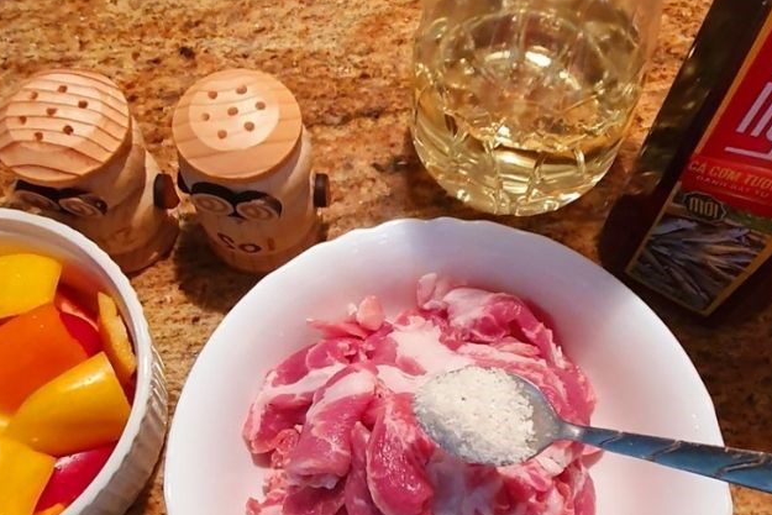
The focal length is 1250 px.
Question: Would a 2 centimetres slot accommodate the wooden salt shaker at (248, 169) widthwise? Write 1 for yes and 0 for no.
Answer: 0

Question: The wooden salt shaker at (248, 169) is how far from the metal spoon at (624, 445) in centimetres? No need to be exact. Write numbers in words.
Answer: Fifteen centimetres.

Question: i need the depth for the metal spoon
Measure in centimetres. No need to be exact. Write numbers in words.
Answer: Thirty-nine centimetres.

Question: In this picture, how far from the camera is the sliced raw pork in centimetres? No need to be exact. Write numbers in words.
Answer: Thirty-nine centimetres.

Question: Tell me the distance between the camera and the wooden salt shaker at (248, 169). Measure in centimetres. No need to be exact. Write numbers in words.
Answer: Forty-two centimetres.

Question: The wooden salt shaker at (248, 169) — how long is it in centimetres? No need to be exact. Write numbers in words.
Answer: Seven centimetres.

